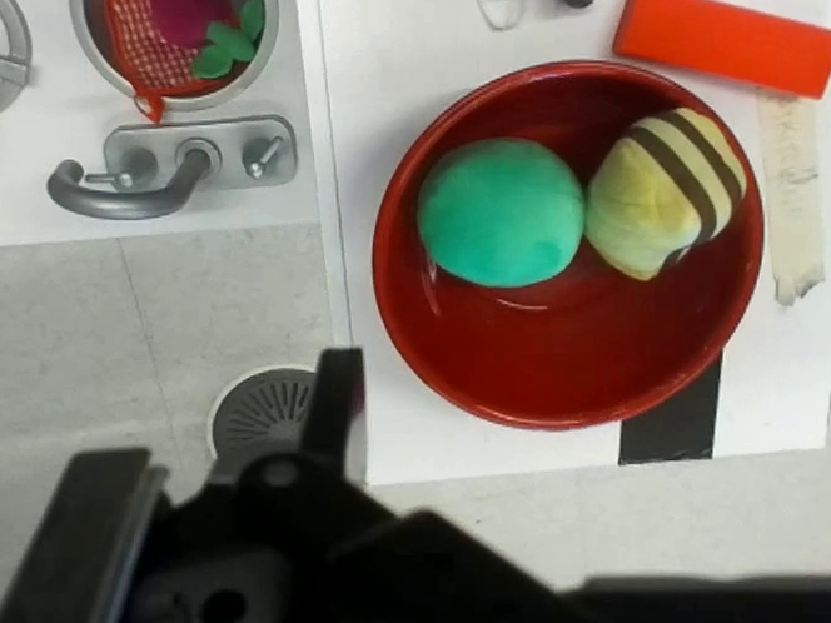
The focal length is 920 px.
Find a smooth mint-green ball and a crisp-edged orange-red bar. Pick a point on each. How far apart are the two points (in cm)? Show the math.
Smooth mint-green ball: at (501, 190), depth ≈ 35.5 cm
Crisp-edged orange-red bar: at (685, 30), depth ≈ 37.7 cm
Offset across the image ≈ 10.3 cm
Depth offset = 37.7 − 35.5 = 2.2 cm
Straight-line distance = √(offset across the image² + depth offset²) = √(10.3² + 2.2²) = 10.5 cm
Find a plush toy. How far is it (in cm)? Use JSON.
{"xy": [668, 184], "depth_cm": 33.0}
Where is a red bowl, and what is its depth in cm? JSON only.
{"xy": [562, 353], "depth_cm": 41.8}
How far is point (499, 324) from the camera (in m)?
0.418
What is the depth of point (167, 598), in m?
0.108
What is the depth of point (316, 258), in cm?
128.8
